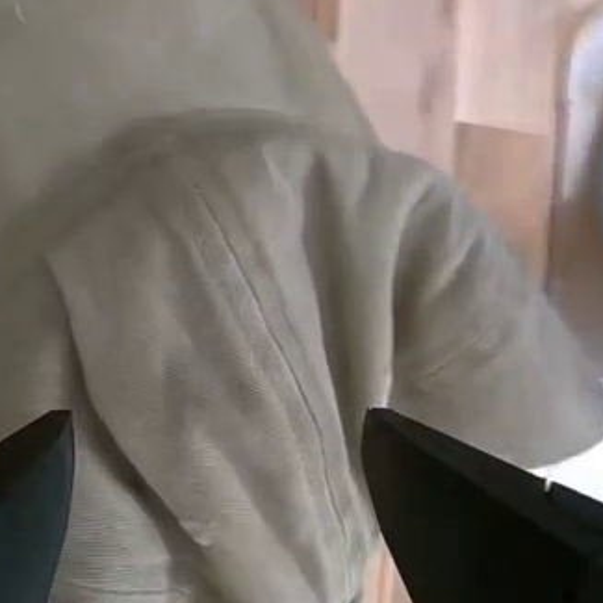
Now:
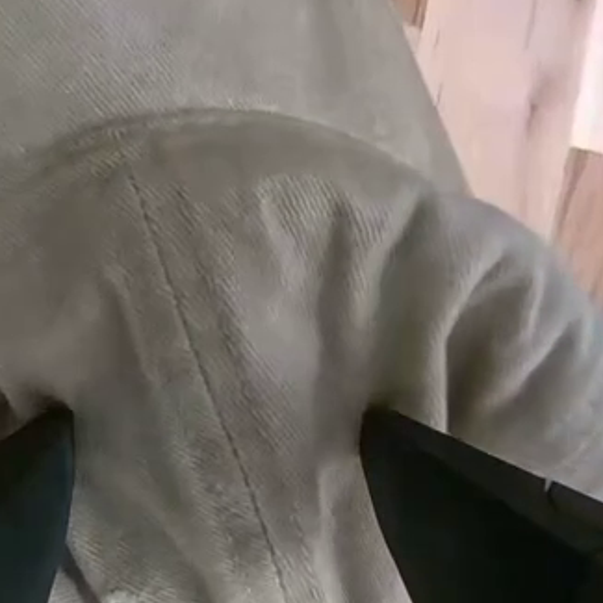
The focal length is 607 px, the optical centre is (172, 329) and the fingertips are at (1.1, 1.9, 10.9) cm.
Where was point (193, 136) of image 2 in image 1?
[209, 134]
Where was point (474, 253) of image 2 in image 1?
[410, 185]
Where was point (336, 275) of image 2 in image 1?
[326, 209]
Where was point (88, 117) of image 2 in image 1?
[128, 120]
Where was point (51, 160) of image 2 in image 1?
[108, 152]
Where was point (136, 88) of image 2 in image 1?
[159, 97]
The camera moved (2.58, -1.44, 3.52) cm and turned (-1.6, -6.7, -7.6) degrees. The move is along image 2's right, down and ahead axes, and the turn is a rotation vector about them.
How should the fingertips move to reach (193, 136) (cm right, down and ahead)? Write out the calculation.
Match in image 1: (209, 134)
Lens distortion: small
With the camera's turn undone = (209, 134) rotated by (1.6, 6.7, 7.6) degrees = (309, 123)
Parallax in x = 309 - 193 = 116 px
Pixels from centre = 309 - 172 = 137 px
Depth = (focal length · move right - pixels from centre · move ahead) / parallax = (607 · 2.58 - 137 · 3.52) / 116 = (1566.06 - 482.24) / 116 = 1083.82 / 116 = 9.3 cm
Right of the camera = (x - centre x) · depth / focal length = (193 - 172) · 9.3 / 607 = 0.3 cm
Down from the camera = (y - centre y) · depth / focal length = (136 - 329) · 9.3 / 607 = -3.0 cm
Offset = (right, down, depth) - fingertips = (0.3, -3.0, 9.3) - (1.1, 1.9, 10.9) = (-0.8, -4.9, -1.6) cm
Between the fingers? no
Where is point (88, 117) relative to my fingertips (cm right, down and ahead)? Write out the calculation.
Match in image 1: (128, 120)
Lens distortion: small
With the camera's turn undone = (128, 120) rotated by (1.6, 6.7, 7.6) degrees = (228, 101)
Parallax in x = 228 - 88 = 140 px
Pixels from centre = 228 - 172 = 56 px
Depth = (focal length · move right - pixels from centre · move ahead) / parallax = (607 · 2.58 - 56 · 3.52) / 140 = (1566.06 - 197.12) / 140 = 1368.94 / 140 = 9.8 cm
Right of the camera = (x - centre x) · depth / focal length = (88 - 172) · 9.8 / 607 = -1.4 cm
Down from the camera = (y - centre y) · depth / focal length = (117 - 329) · 9.8 / 607 = -3.4 cm
Offset = (right, down, depth) - fingertips = (-1.4, -3.4, 9.8) - (1.1, 1.9, 10.9) = (-2.5, -5.3, -1.1) cm
Between the fingers? no
